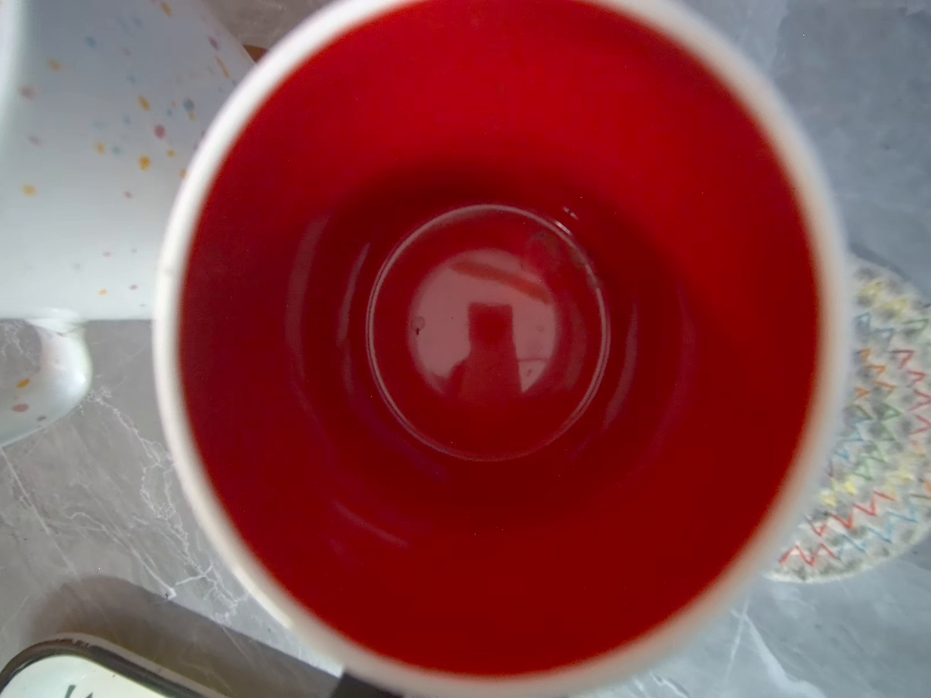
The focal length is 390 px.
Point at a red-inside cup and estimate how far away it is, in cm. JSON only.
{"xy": [503, 345], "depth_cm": 12.8}
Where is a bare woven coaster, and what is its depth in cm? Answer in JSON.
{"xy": [906, 447], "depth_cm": 12.7}
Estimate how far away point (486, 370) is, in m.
0.128
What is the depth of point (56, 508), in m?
0.179
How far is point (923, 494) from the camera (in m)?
0.126
